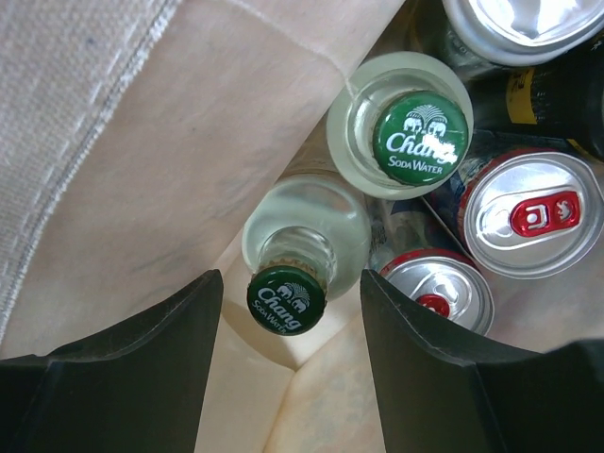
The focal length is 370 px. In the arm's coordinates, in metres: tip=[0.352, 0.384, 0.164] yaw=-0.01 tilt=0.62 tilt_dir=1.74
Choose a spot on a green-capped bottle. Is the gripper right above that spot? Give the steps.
Green-capped bottle: at (401, 122)
Spot straight below the gripper: (289, 277)
Offset right in the image ≈ 0.037 m
Offset up in the image ≈ 0.058 m
Image right, in the arm's axes = (cos(yaw), sin(yaw)) = (cos(-0.01), sin(-0.01)) = (1.000, -0.010)
Image up, in the arm's axes = (-sin(yaw), cos(yaw)) = (0.010, 1.000)
Move = offset right · image right + offset up · image up = 0.037 · (1.000, -0.010) + 0.058 · (0.010, 1.000) = (0.038, 0.058) m
Target = tip + move = (0.352, 0.384) + (0.038, 0.058) = (0.390, 0.442) m
Distance to move = √(0.038² + 0.058²) = 0.069 m
Lined up (within 0.02 m)? 0.069 ≥ 0.02, so no
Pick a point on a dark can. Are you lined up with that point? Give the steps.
Dark can: at (523, 205)
Spot straight below the gripper: (289, 277)
Offset right in the image ≈ 0.090 m
Offset up in the image ≈ 0.029 m
Image right, in the arm's axes = (cos(yaw), sin(yaw)) = (cos(-0.01), sin(-0.01)) = (1.000, -0.010)
Image up, in the arm's axes = (-sin(yaw), cos(yaw)) = (0.010, 1.000)
Move = offset right · image right + offset up · image up = 0.090 · (1.000, -0.010) + 0.029 · (0.010, 1.000) = (0.090, 0.028) m
Target = tip + move = (0.352, 0.384) + (0.090, 0.028) = (0.442, 0.412) m
Distance to move = √(0.090² + 0.028²) = 0.094 m
Lined up (within 0.02 m)? 0.094 ≥ 0.02, so no
